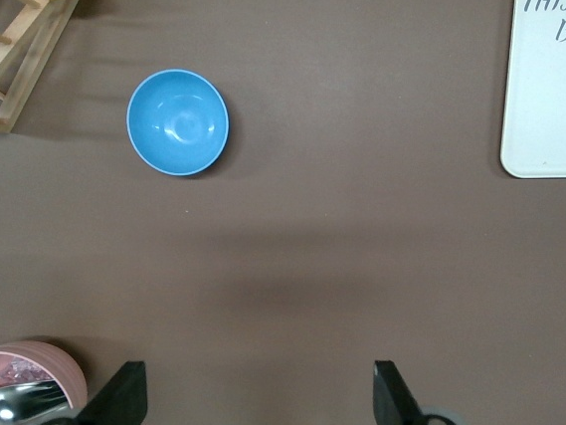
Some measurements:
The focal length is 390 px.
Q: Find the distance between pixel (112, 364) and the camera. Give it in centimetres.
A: ~62 cm
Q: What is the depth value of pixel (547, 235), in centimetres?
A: ~55 cm
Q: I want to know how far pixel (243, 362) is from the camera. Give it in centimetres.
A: ~61 cm
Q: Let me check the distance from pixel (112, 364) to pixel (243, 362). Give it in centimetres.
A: ~22 cm
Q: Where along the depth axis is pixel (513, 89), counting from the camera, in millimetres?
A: ~517 mm
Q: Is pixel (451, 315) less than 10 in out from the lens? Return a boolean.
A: false
